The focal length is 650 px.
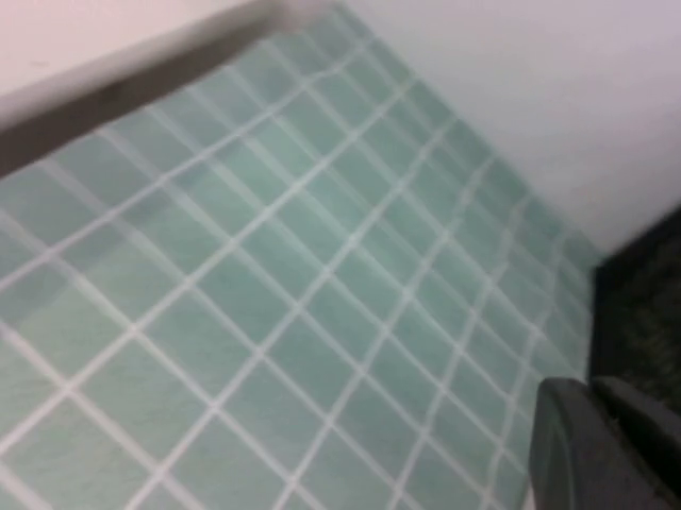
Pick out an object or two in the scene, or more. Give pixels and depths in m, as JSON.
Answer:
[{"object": "bare table", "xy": [266, 319], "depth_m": 0.337}]

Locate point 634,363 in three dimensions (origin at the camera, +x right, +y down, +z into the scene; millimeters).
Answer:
(204, 72, 456)

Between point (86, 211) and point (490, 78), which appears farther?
point (490, 78)

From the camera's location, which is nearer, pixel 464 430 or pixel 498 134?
pixel 464 430

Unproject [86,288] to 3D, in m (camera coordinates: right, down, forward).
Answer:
(-0.113, 0.012, 0.287)

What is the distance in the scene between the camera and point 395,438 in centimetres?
34.5

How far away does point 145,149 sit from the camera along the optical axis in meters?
0.35

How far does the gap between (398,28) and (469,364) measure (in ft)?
1.04

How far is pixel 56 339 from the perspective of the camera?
26.6cm

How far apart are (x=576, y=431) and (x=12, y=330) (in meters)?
0.23

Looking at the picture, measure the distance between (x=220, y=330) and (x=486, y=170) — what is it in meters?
0.34

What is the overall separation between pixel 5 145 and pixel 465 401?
0.30 metres

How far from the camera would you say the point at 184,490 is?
0.865ft

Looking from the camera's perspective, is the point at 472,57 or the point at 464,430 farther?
the point at 472,57

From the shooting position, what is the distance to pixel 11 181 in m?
0.29

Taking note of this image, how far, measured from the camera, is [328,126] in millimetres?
468

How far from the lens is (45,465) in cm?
23.8

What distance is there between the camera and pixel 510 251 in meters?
0.53
